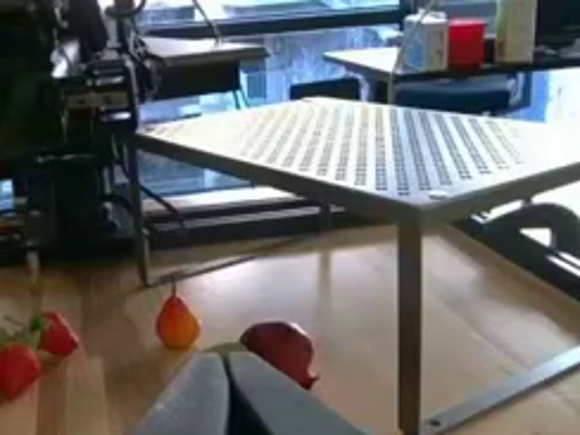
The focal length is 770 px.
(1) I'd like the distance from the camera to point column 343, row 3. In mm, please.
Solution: approximately 3822mm
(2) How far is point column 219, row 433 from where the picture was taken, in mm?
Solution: approximately 77mm
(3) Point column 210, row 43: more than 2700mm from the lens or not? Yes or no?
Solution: no
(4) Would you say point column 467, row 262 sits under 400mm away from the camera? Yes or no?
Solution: no
